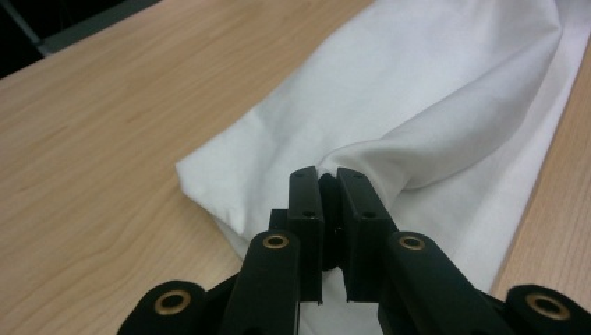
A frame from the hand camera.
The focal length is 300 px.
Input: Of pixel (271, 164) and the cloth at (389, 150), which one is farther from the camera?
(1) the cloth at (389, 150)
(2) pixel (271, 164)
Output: 2
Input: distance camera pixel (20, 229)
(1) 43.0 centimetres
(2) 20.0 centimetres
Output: 2
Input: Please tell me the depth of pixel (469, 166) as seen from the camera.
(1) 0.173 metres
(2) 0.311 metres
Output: 1
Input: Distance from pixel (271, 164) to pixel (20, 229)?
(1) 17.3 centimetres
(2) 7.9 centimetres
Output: 1
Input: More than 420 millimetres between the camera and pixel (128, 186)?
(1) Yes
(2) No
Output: 2
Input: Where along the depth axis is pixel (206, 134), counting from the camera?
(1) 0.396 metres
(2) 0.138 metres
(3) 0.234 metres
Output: 3
